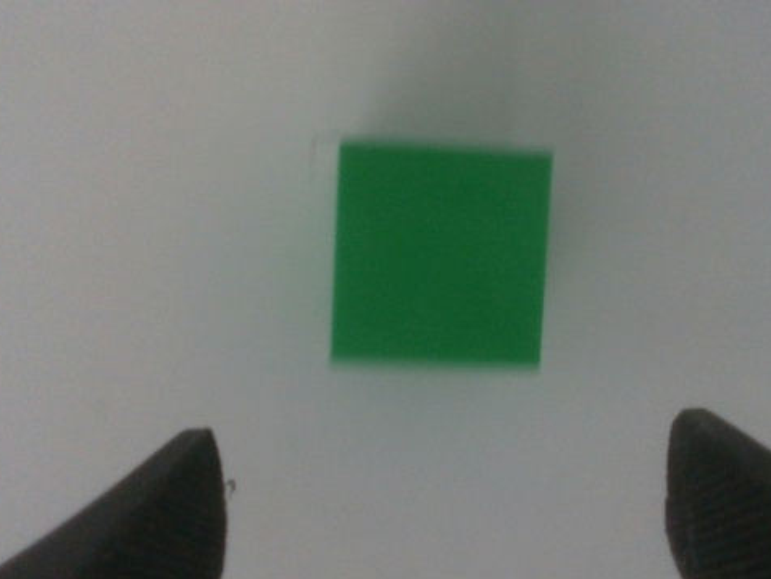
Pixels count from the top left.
[request] Before I pick it up, is the green cube located at [441, 255] wider than 11cm?
A: No
B: Yes
[reply] A: No
[request] How far away does the green cube located at [441, 255] sit from the point where this was shot?
A: 16.0cm
B: 11.0cm
[reply] A: 16.0cm
